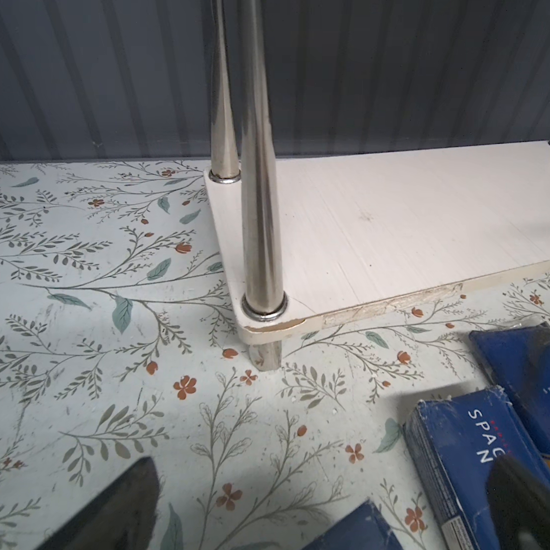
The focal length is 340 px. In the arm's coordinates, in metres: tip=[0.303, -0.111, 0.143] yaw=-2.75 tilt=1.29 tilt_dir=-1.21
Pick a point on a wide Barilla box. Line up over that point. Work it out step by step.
Wide Barilla box: pixel (463, 430)
Going straight down, the gripper lands at: (307, 535)
Offset right in the image ≈ 0.098 m
Offset up in the image ≈ 0.059 m
Image right, in the arm's axes = (cos(yaw), sin(yaw)) = (cos(-2.75), sin(-2.75)) = (-0.924, -0.382)
Image up, in the arm's axes = (-sin(yaw), cos(yaw)) = (0.382, -0.924)
Move = offset right × image right + offset up × image up = 0.098 × (-0.924, -0.382) + 0.059 × (0.382, -0.924) = (-0.068, -0.092) m
New position = tip + move = (0.303, -0.111) + (-0.068, -0.092) = (0.235, -0.203) m
Length of the move = √((-0.068)² + (-0.092)²) = 0.114 m
Lined up before the move (within 0.02 m)? 0.114 ≥ 0.02, so no
